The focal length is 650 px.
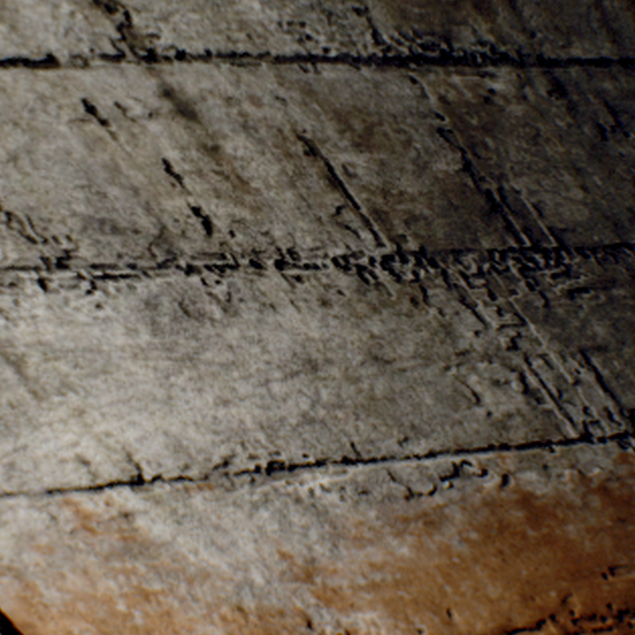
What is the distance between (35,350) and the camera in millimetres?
794

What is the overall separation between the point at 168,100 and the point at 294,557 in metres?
0.63

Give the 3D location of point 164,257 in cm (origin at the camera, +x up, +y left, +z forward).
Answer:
(8, 20, 82)

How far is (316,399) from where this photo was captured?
2.99 ft

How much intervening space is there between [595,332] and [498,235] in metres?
0.21

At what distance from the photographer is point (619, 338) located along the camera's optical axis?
1.03 m

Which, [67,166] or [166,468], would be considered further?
[166,468]

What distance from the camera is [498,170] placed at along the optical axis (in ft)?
3.07

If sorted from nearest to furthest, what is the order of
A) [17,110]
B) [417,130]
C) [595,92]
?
1. [17,110]
2. [417,130]
3. [595,92]

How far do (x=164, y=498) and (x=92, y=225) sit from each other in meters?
0.37

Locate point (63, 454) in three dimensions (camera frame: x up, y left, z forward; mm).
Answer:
(-171, 326, 824)

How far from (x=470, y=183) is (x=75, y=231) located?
0.55m

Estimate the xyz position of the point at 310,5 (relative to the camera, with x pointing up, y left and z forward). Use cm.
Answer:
(41, 1, 80)

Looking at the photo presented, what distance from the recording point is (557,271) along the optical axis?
99 centimetres

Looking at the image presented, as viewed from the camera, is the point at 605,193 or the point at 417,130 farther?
the point at 605,193

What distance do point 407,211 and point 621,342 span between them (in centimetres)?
39

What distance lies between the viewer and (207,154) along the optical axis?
81cm

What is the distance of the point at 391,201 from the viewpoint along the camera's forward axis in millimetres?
899

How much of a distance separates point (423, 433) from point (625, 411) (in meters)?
0.32

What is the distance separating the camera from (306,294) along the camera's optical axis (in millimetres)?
885

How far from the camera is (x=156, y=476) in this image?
34.0 inches

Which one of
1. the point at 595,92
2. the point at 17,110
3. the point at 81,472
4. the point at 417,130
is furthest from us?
the point at 595,92

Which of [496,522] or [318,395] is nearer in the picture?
[318,395]
